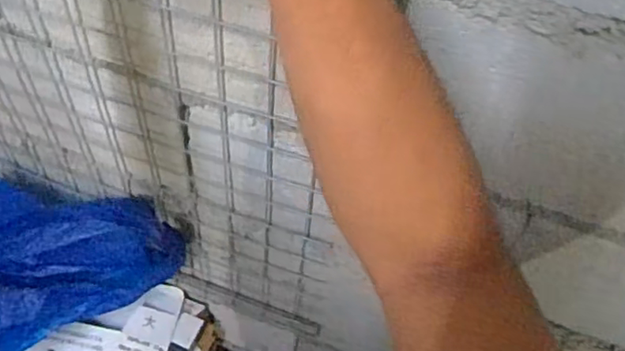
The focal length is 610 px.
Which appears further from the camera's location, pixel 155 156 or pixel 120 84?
pixel 155 156

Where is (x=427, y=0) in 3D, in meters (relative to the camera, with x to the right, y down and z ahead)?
(0.088, -0.135, 0.468)

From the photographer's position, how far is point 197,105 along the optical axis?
26.57 inches

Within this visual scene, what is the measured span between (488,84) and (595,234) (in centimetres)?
22.6

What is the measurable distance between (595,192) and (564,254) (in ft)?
0.345

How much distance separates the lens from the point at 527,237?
656 millimetres

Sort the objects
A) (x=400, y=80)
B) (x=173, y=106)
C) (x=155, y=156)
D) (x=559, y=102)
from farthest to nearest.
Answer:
(x=155, y=156)
(x=173, y=106)
(x=559, y=102)
(x=400, y=80)

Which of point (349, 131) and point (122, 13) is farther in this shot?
point (122, 13)

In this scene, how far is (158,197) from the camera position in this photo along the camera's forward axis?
86.9 centimetres

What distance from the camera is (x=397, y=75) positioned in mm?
298

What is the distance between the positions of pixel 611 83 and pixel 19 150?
79.5 centimetres

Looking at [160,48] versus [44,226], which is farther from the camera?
[44,226]

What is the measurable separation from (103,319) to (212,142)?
519mm

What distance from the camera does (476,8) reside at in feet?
1.519

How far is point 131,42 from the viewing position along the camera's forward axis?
62.4 cm

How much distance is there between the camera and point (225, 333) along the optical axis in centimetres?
122.5

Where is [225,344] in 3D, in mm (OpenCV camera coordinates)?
(-182, 352, 1257)

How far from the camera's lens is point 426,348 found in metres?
0.325

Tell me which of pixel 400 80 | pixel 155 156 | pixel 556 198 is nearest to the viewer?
pixel 400 80

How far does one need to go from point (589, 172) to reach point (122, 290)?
692 mm

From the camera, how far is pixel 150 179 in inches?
32.67

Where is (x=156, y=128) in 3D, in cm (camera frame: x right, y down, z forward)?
(-19.1, -5.8, 73.3)

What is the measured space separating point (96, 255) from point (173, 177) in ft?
0.740
